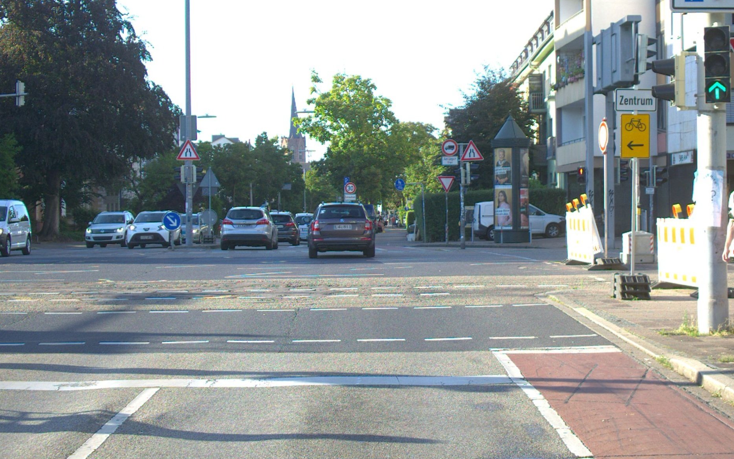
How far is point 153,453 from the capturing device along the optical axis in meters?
8.17

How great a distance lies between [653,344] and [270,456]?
6682mm

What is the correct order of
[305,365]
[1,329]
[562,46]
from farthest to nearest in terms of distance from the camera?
[562,46] > [1,329] > [305,365]

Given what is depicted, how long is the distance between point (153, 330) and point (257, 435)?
698 cm

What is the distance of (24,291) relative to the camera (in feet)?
73.5

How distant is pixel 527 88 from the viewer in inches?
3041

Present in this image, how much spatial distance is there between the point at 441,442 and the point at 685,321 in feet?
26.6

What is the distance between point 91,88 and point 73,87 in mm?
1485

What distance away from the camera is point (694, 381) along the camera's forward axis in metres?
11.2

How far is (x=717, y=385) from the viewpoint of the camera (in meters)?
10.7

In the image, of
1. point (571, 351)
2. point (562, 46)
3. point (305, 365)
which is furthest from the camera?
point (562, 46)

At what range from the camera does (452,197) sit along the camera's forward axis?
6564 cm

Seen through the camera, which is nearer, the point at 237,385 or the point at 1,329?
the point at 237,385

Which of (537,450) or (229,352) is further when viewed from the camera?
(229,352)

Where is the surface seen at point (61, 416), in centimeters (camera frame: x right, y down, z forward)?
(-219, 133, 963)

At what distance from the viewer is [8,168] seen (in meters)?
72.3

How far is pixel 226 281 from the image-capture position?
938 inches

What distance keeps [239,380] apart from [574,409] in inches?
119

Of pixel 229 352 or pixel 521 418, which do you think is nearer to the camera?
pixel 521 418

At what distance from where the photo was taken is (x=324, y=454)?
8.12 metres

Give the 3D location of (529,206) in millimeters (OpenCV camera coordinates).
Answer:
(6885, -946, 56916)

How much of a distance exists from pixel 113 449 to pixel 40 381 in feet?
11.0

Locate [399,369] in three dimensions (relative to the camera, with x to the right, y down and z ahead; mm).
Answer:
(288, 1250, 12056)
